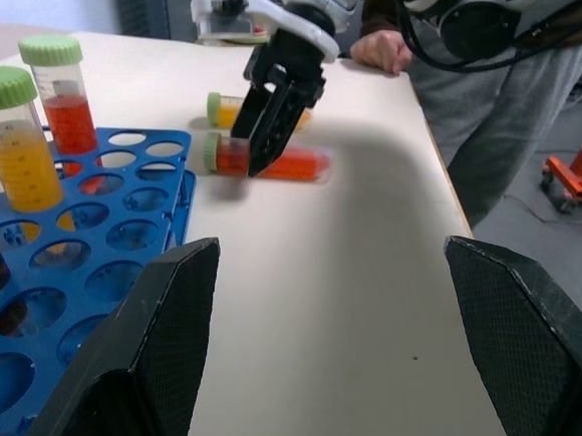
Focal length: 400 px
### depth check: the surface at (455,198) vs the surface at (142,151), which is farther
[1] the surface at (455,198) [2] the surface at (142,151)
1

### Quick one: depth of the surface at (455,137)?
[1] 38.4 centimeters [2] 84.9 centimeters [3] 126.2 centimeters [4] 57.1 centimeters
2

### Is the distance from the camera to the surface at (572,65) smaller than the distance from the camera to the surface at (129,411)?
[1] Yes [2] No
2

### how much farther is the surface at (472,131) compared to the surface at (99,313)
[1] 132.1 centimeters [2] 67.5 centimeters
2

